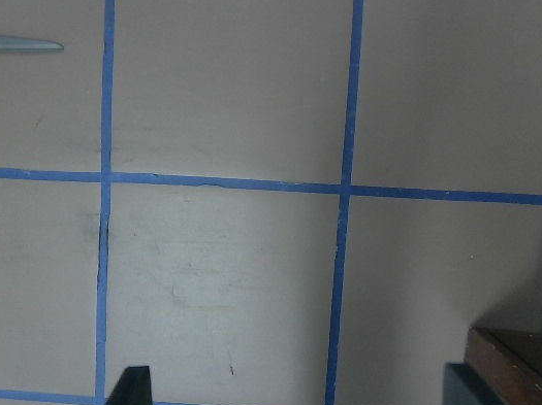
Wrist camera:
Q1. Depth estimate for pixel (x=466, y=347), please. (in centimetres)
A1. It's roughly 49.3cm from the lens.

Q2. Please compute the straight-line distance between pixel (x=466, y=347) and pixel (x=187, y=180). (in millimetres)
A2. roughly 331mm

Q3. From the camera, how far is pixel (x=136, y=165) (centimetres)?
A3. 47.6cm from the camera.

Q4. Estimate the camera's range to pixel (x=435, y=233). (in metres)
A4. Depth: 0.481m.

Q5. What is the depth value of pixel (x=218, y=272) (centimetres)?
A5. It's 48.6cm away.

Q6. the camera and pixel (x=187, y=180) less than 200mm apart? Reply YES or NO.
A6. NO

